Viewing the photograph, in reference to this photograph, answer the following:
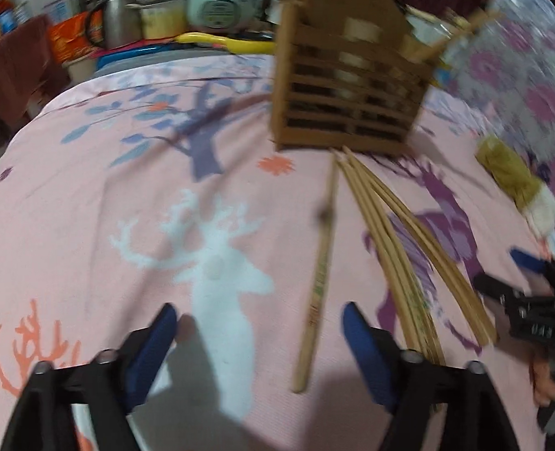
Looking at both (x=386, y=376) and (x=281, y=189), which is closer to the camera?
(x=386, y=376)

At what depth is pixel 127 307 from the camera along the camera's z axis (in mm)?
115

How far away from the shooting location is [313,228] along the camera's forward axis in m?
0.17

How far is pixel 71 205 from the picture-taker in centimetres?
15.0

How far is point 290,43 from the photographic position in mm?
151

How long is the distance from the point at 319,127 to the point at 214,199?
0.386 ft

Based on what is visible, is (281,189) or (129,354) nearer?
(129,354)

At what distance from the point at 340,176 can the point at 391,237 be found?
7.1 cm

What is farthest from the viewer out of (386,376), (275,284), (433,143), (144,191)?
(433,143)

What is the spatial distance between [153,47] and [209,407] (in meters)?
0.85

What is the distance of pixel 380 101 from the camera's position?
199 millimetres

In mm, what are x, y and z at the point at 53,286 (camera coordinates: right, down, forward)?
(-144, 37, 109)

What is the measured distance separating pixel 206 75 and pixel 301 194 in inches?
11.02

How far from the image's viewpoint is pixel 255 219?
16.7cm

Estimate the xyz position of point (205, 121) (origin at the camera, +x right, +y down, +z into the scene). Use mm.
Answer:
(-72, -108, 235)

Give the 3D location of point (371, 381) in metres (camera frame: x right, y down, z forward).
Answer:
(0.035, 0.055, 0.072)

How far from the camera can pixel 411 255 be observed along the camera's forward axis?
0.557 feet

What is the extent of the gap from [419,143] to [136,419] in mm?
389

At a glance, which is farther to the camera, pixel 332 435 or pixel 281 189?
pixel 281 189

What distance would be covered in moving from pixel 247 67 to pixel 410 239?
14.56 inches

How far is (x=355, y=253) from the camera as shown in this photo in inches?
6.40

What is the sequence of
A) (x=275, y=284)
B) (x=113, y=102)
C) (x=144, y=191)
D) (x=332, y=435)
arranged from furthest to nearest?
(x=113, y=102), (x=144, y=191), (x=275, y=284), (x=332, y=435)

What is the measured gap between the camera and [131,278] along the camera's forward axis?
0.13 m
